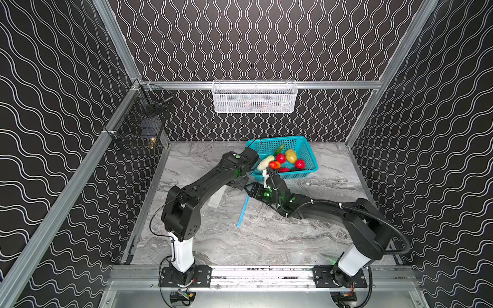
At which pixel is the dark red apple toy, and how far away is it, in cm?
(281, 158), 107.9 cm
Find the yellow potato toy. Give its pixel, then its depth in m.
(290, 155), 1.103 m
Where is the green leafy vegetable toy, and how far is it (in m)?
(278, 151), 1.116 m
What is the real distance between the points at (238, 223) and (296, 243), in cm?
27.4
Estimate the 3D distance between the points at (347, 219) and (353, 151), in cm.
90.7
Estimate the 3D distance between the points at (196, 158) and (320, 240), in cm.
79.3
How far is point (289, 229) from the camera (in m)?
0.884
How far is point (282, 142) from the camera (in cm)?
112.3
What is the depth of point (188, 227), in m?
0.486
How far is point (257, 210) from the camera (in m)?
0.941
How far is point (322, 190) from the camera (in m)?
1.011
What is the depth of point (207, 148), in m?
1.187
